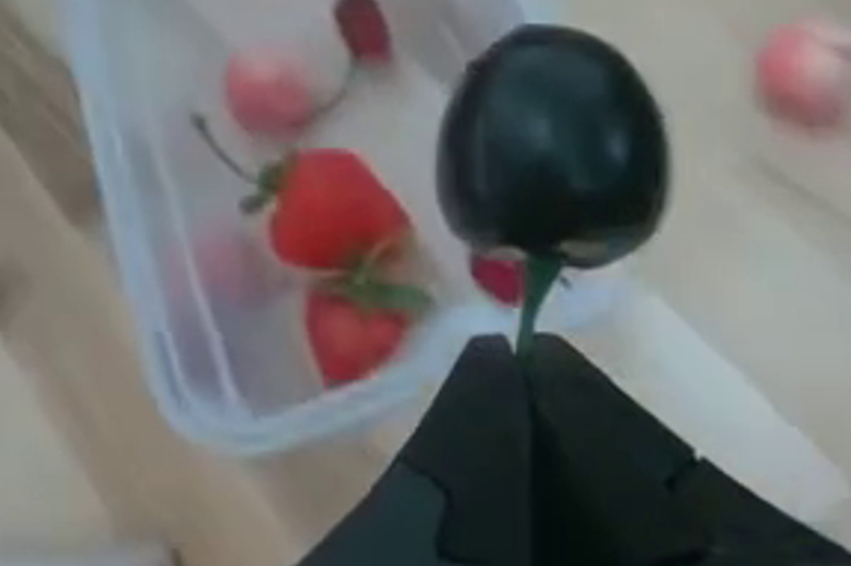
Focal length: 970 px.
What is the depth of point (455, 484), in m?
0.070
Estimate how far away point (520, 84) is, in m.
0.100
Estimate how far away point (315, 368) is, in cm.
31.0
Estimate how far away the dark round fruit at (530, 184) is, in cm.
10.2
